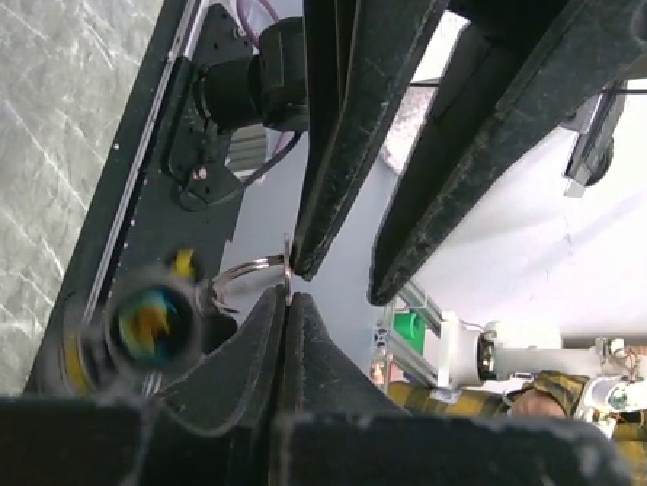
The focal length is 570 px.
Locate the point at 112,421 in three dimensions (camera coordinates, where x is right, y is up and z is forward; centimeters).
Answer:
(-1.3, -1.1, 3.4)

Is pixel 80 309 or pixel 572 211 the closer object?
pixel 80 309

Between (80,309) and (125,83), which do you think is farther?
(125,83)

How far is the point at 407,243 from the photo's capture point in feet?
0.409

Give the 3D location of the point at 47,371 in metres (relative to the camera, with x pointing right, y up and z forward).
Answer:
(-0.188, -0.088, 0.384)

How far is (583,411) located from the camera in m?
0.925

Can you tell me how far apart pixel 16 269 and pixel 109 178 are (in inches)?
4.26

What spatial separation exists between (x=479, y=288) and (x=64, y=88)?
1.605 metres

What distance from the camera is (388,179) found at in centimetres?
98.7

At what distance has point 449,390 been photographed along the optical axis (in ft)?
3.609

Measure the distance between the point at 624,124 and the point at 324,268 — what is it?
674 mm

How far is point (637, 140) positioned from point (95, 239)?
1031 mm

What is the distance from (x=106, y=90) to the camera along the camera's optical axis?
445 mm

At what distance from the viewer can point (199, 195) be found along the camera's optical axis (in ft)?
1.709

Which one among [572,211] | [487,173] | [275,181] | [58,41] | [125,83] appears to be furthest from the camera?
[572,211]

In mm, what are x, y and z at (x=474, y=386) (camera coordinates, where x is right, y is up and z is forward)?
(293, -278, 1109)

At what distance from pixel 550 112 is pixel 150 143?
430 mm

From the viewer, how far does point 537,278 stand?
172.6 cm

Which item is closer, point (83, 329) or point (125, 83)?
point (83, 329)

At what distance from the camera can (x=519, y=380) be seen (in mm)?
1068

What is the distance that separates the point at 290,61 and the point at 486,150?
38.3 centimetres

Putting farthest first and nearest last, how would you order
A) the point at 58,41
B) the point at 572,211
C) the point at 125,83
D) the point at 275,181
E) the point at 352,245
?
1. the point at 572,211
2. the point at 352,245
3. the point at 275,181
4. the point at 125,83
5. the point at 58,41

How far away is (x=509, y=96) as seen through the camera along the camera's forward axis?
0.102m
